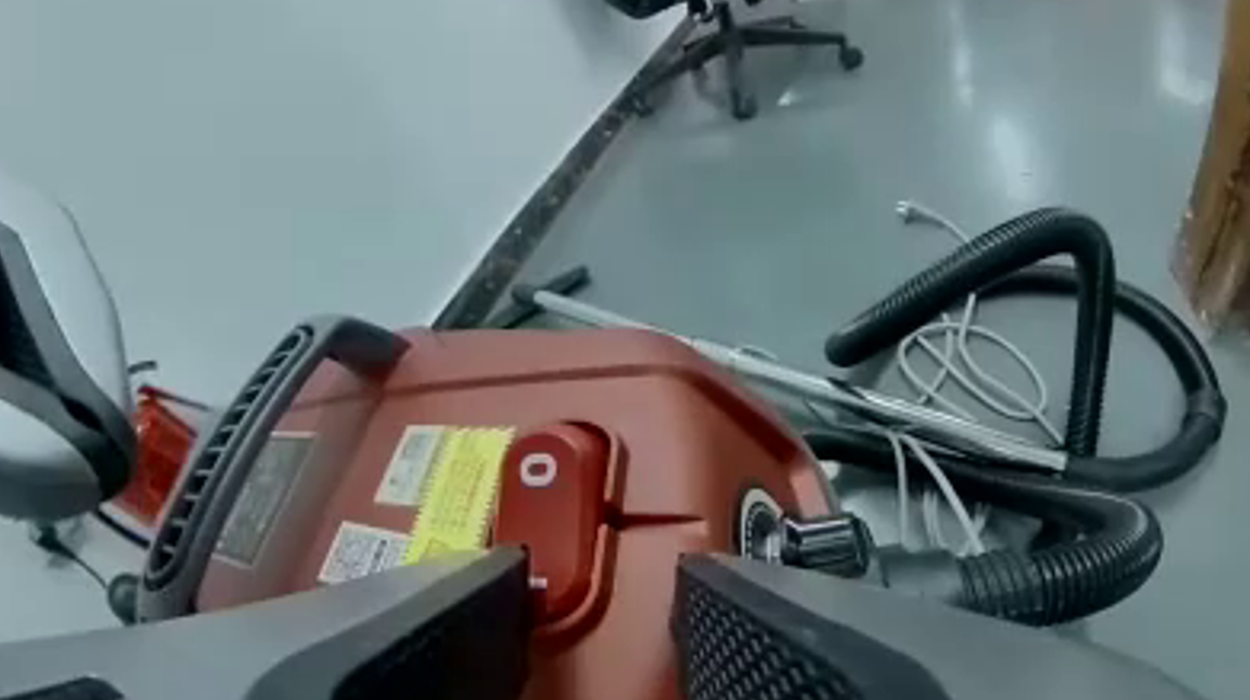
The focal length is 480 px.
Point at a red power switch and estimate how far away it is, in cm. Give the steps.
Pixel: (551, 484)
Endpoints: (538, 618), (559, 424)
Size in pixels = sqrt((559 - 538)^2 + (618 - 424)^2) = 195 px
True size: about 5.1 cm
Distance from the camera = focal length * true size / size in pixels = 480 * 5.1 / 195 = 12.6 cm
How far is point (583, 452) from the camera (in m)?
0.127
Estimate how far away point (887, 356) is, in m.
0.566
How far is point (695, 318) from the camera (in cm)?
75.7
